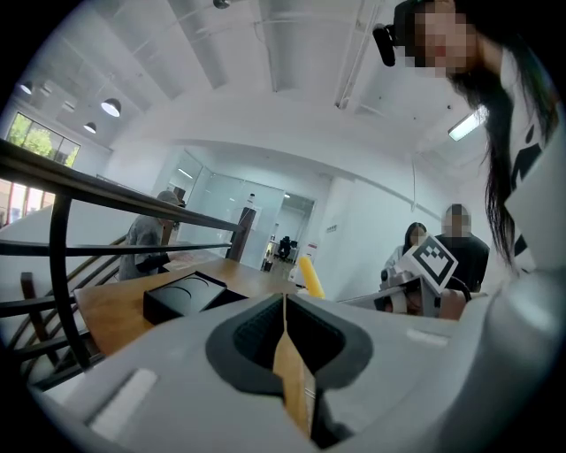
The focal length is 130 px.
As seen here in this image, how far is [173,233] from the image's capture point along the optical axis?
134.05 inches

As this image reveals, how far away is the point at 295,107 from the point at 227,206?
297.9cm

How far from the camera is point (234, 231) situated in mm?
1435

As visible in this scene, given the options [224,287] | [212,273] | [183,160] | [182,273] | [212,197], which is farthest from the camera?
[212,197]

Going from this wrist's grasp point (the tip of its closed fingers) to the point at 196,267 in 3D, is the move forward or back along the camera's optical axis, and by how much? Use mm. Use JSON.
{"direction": "forward", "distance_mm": 566}

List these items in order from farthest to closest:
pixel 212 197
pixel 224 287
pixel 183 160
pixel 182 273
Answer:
pixel 212 197 → pixel 183 160 → pixel 182 273 → pixel 224 287

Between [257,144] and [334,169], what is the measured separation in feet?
3.894

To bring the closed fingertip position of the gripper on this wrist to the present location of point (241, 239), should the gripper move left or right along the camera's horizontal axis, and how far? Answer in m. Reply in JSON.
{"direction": "left", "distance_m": 0.570}

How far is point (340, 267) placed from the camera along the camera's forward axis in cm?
164.9

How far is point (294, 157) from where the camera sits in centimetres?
181.8

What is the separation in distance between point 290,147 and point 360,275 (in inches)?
80.33

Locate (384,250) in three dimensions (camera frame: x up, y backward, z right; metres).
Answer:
(-0.317, -1.610, 1.388)

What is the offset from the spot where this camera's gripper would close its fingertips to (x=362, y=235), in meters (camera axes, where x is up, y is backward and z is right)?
(-0.049, -1.544, 1.030)

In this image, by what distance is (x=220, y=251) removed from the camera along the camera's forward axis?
127.18 inches

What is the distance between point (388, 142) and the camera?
171.5cm

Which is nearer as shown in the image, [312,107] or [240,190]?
[312,107]

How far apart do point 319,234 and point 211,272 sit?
2.810 meters

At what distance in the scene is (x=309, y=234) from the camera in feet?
11.010

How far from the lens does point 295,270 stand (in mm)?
2898

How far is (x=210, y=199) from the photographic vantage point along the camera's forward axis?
3728mm

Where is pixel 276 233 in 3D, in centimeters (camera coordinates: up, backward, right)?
(-16.5, -439.8, -28.3)

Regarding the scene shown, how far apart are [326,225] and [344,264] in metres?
1.276

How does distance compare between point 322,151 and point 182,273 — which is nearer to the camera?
point 182,273

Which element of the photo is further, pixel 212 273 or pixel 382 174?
pixel 382 174

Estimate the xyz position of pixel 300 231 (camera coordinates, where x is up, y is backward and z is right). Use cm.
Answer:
(-10.5, -433.2, 49.9)

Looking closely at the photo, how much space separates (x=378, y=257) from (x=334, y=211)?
1.213 m

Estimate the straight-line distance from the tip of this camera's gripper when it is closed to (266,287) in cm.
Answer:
76.7
